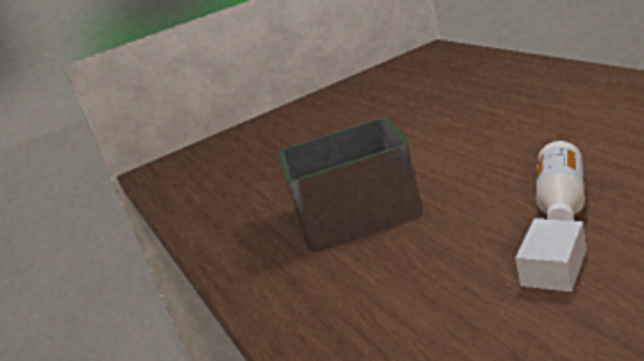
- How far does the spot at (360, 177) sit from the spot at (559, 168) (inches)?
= 10.1
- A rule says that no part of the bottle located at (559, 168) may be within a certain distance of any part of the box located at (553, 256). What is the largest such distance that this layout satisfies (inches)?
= 0.6
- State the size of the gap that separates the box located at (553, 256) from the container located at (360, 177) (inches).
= 7.2
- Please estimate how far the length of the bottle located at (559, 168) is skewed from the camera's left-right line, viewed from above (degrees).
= 71
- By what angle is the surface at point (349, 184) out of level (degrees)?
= 90
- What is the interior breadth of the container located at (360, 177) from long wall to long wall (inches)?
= 4.5
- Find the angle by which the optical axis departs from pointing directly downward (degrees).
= 65
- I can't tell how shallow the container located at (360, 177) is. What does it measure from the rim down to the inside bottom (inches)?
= 4.2
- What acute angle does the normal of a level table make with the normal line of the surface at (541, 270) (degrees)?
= 90
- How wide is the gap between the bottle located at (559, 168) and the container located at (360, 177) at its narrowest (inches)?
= 6.3
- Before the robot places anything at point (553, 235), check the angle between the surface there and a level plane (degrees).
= 0
